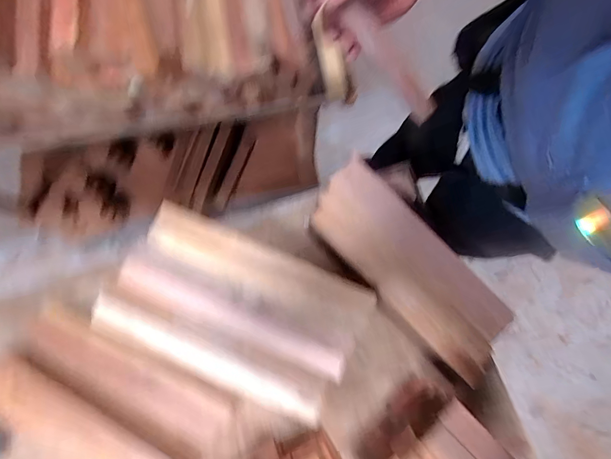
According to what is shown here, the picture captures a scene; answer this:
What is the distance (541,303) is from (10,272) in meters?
1.896

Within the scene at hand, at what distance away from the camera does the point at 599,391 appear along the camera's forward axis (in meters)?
1.203

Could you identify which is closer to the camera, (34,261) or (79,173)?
(79,173)

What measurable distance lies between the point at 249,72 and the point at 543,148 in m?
0.408

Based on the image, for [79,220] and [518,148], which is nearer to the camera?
[518,148]

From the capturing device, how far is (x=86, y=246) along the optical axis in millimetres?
1136

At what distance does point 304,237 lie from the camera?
0.584 metres

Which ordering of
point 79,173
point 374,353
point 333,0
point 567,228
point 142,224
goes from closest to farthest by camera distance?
point 567,228
point 333,0
point 374,353
point 79,173
point 142,224

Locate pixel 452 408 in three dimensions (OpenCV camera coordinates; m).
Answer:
(0.165, 0.201, 0.389)

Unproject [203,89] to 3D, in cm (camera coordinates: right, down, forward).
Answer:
(-15.7, -21.6, 53.5)

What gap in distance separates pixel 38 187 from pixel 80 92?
0.681 m

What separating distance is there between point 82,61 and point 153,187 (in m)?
0.707

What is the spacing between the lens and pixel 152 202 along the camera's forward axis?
1149mm

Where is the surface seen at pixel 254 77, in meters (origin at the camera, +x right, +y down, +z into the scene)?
(-0.078, -0.235, 0.536)

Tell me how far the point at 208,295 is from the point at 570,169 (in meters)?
0.409

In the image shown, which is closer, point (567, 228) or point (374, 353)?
point (567, 228)

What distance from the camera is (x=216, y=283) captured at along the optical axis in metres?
0.468

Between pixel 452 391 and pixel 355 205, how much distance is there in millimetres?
321

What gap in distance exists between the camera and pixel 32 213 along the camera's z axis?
3.409 feet

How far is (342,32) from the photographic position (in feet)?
1.389

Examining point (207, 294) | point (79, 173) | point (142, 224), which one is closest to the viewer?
point (207, 294)

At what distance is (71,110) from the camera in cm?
54.2

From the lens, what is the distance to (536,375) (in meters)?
1.230
